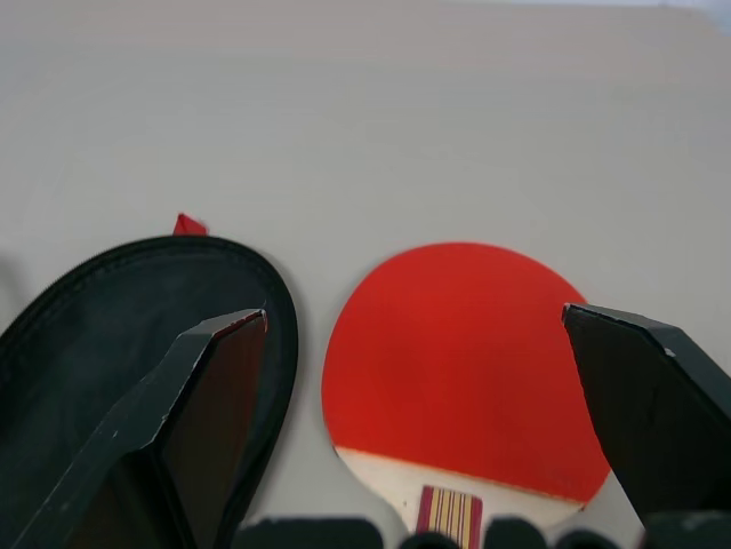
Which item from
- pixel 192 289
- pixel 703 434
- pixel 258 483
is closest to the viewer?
pixel 703 434

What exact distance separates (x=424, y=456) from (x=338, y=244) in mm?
143

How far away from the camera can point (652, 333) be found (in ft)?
0.245

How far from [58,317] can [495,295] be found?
253 millimetres

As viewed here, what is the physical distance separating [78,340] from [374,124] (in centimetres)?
26.8

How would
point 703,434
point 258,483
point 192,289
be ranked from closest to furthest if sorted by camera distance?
point 703,434, point 258,483, point 192,289

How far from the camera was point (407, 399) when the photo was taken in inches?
8.56

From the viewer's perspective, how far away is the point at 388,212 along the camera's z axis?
0.312m

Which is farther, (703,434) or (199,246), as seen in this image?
(199,246)

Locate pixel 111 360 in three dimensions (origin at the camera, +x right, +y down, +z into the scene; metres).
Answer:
(-0.135, 0.047, 0.243)

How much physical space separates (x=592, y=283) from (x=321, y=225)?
17.3 centimetres

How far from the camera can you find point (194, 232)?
0.992 feet

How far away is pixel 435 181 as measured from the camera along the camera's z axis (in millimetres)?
332

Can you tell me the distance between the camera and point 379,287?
25.9 centimetres

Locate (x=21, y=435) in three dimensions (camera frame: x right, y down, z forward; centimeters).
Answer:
(-16.7, 7.9, 22.0)

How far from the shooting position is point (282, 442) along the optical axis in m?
0.215

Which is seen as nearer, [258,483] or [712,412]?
[712,412]

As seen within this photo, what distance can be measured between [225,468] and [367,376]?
0.501 feet

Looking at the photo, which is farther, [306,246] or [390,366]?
[306,246]

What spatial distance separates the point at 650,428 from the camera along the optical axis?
72 mm

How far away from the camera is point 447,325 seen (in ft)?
0.797

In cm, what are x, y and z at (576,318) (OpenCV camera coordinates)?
(4.6, 0.9, 9.6)
